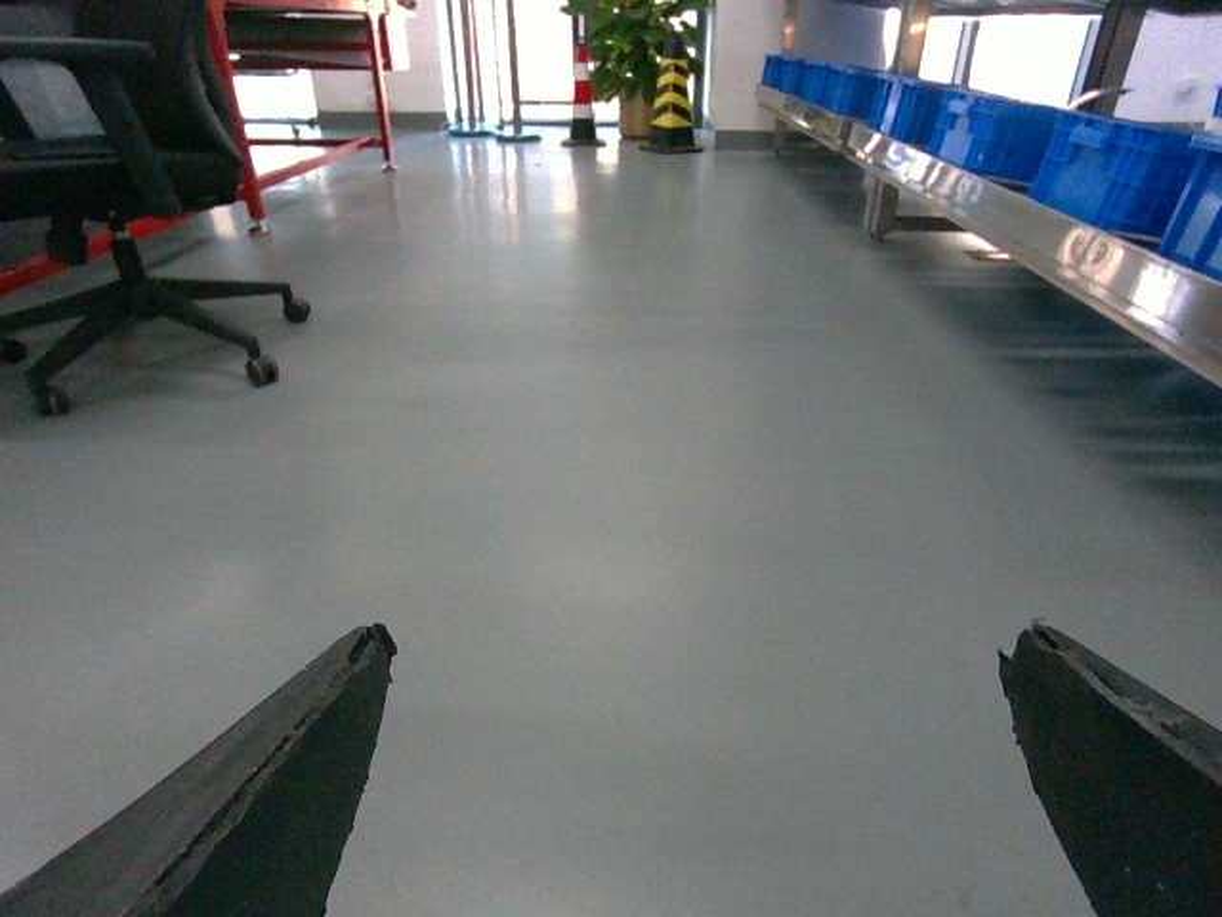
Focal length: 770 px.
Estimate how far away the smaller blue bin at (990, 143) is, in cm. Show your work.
Real span ≈ 15.2 cm
Edges: (984, 175), (999, 98)
Span in pixels = √((999 - 984)² + (175 - 98)²) = 78 px
Depth = focal length × real span / span in pixels = 770 × 15.2 / 78 = 150.1 cm
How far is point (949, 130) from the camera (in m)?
1.73
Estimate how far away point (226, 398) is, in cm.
152.9
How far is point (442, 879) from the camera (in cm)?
67.5
